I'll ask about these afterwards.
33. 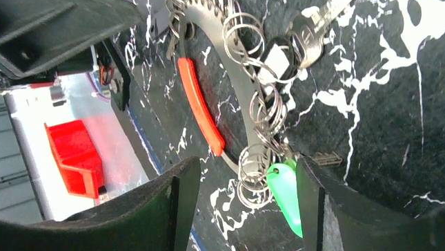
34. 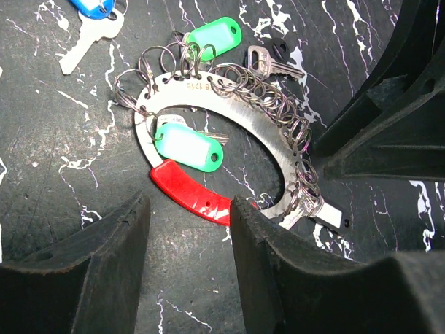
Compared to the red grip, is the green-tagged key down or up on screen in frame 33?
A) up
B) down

B

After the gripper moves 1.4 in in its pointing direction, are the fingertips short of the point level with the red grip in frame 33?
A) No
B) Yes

B

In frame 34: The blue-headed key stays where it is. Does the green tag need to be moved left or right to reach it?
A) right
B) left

B

